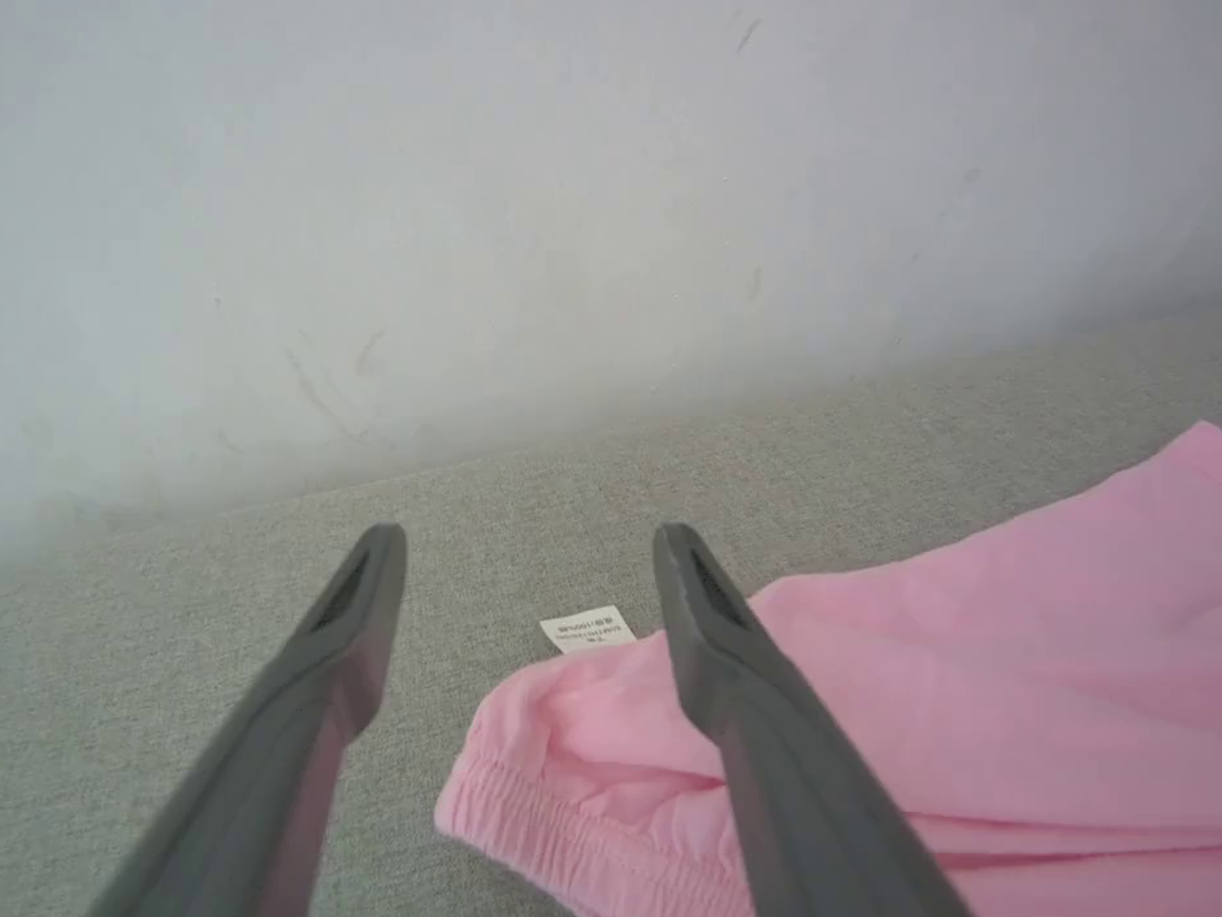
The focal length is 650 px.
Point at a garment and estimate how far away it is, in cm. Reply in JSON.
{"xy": [1025, 704], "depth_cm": 18.7}
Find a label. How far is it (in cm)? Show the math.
Pixel: (589, 628)
Endpoints: (549, 639), (625, 622)
Size in the image = sqrt((625 - 549)^2 + (639 - 622)^2) = 78 px
Actual size ≈ 2.7 cm
Depth = focal length * actual size / size in the image = 650 * 2.7 / 78 = 22.5 cm
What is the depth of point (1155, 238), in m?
0.402
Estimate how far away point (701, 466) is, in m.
0.293
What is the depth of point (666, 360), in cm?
39.9
